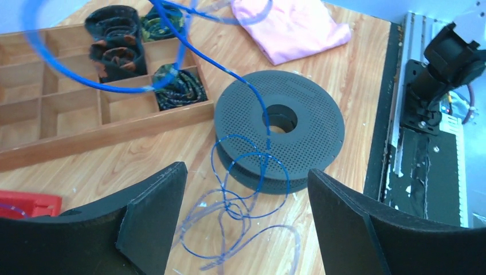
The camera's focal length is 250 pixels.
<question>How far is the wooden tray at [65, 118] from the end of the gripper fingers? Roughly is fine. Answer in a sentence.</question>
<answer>The distance from the fingertips to the wooden tray at [65, 118] is 42 cm.</answer>
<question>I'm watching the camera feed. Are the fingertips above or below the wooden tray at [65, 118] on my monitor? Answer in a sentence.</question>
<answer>In the photo, the fingertips are below the wooden tray at [65, 118].</answer>
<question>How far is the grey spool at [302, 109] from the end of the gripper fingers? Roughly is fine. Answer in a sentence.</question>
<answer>The distance from the fingertips to the grey spool at [302, 109] is 26 cm.</answer>
